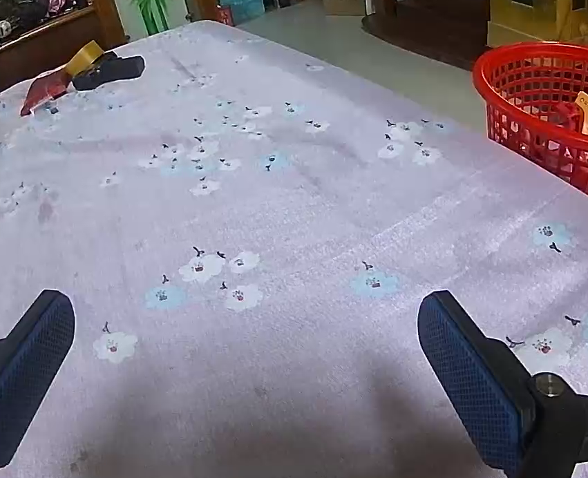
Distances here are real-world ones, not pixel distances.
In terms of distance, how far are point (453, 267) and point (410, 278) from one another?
0.075 feet

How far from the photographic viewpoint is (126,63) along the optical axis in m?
0.556

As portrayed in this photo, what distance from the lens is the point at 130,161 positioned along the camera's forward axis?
35.6 centimetres

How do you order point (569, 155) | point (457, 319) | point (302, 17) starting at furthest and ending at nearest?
1. point (302, 17)
2. point (569, 155)
3. point (457, 319)

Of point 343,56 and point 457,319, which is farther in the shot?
point 343,56

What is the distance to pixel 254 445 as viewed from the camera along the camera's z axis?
15.7cm

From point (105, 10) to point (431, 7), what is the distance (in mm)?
2437

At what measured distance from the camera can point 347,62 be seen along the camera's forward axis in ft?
8.183

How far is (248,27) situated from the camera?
140.62 inches

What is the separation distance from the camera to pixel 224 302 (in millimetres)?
220

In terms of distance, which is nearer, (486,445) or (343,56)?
(486,445)

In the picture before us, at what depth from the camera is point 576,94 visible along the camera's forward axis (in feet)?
1.172

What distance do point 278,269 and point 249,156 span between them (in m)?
0.128

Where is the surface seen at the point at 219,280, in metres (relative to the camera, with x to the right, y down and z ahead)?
(-0.041, 0.023, 0.233)

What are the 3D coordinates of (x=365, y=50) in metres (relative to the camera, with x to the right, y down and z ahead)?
(0.501, -1.237, 2.620)

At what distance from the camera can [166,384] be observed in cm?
18.5

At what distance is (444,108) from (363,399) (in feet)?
6.439
